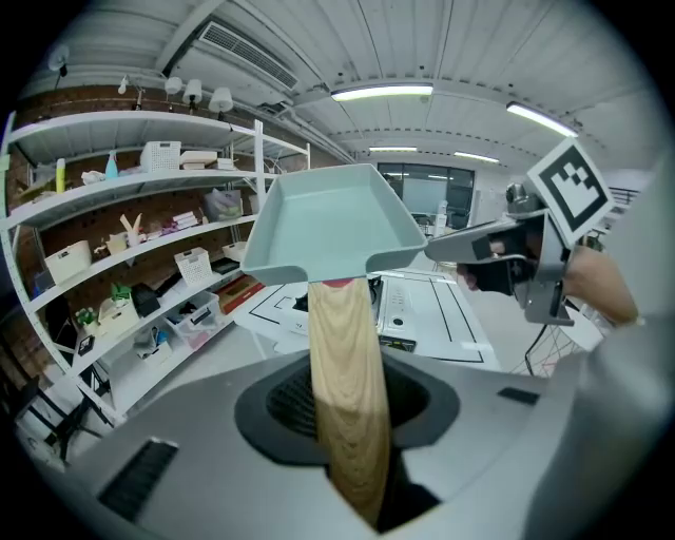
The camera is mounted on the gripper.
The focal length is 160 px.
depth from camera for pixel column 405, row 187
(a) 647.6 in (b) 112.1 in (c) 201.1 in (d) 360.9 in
(c) 201.1 in
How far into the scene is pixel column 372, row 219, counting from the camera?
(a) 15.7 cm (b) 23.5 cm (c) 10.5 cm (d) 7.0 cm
(a) 15.7 cm
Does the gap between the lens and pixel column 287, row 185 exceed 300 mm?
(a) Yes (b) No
(b) No
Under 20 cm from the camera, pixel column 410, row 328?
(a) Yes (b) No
(b) No
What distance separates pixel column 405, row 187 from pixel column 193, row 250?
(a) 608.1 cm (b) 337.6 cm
(a) 608.1 cm
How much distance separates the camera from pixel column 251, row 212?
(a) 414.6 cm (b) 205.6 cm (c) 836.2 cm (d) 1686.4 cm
(b) 205.6 cm
